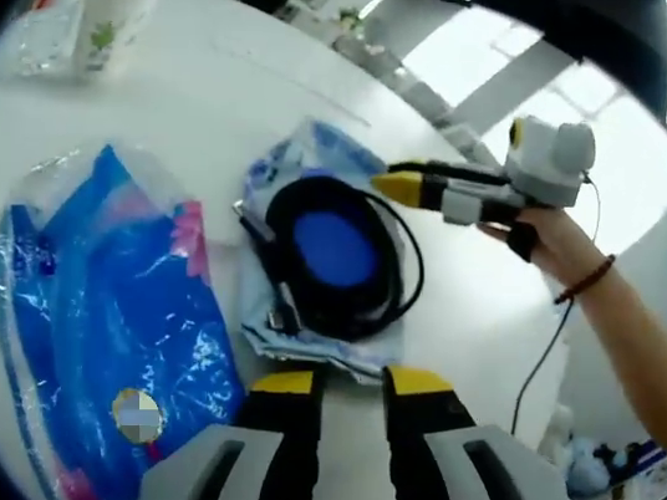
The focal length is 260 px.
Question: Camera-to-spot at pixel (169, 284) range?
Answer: It's about 8.2 cm away.

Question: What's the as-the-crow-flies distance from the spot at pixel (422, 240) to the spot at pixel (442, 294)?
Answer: Looks like 6.5 cm.

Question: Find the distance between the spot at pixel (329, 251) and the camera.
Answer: Estimated at 14.9 cm.

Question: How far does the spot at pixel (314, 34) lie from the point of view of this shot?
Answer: Looks like 209.7 cm.

